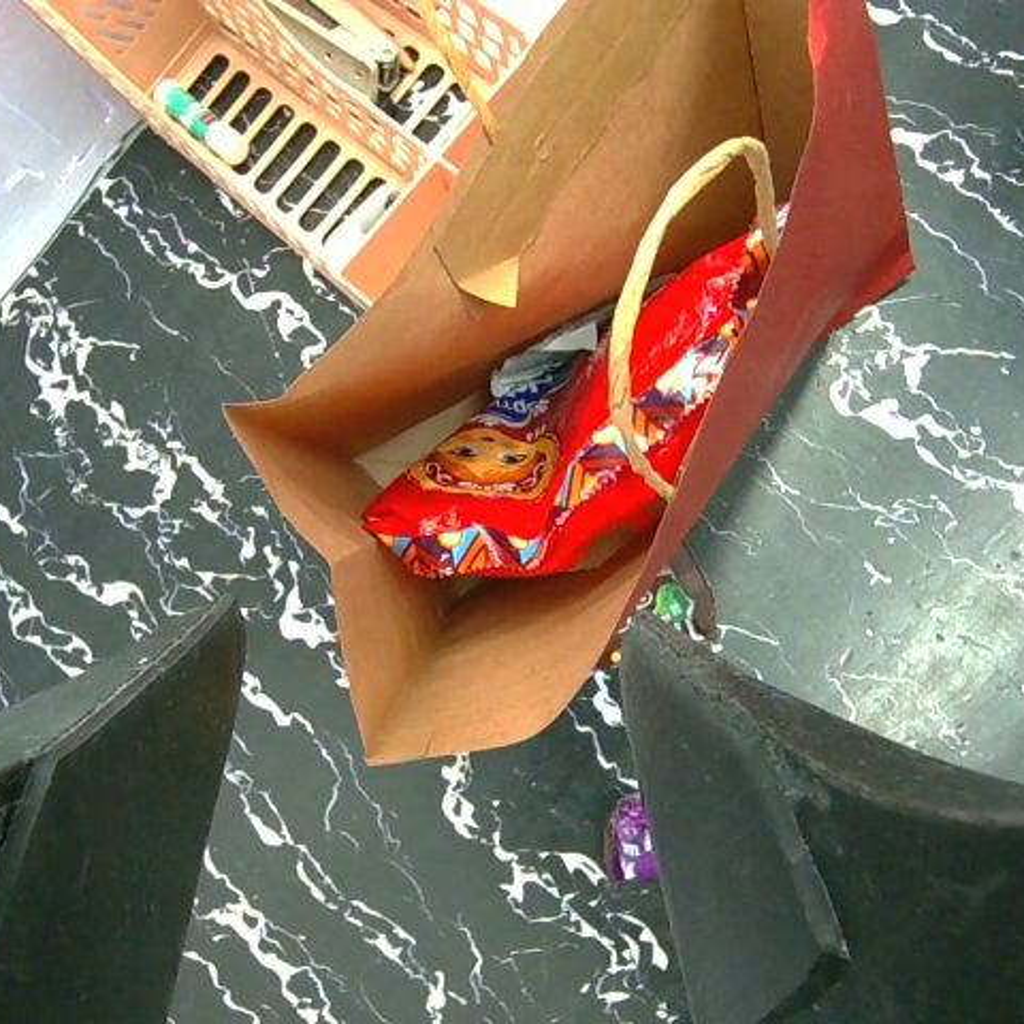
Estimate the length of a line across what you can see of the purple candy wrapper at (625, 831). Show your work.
Physical span ~ 4.2 cm
Opposite edges: (620, 800), (633, 880)
Span in the image = sqrt((633 - 620)**2 + (880 - 800)**2) = 81 px
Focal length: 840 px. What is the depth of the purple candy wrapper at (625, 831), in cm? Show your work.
Distance from the camera = focal length * physical span / span in the image = 840 * 4.2 / 81 = 43.6 cm
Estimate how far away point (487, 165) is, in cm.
25.4
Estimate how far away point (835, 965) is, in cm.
6.9
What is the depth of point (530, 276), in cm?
29.0
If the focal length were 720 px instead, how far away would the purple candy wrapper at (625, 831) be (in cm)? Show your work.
Distance from the camera = focal length * physical span / span in the image = 720 * 4.2 / 81 = 37.3 cm
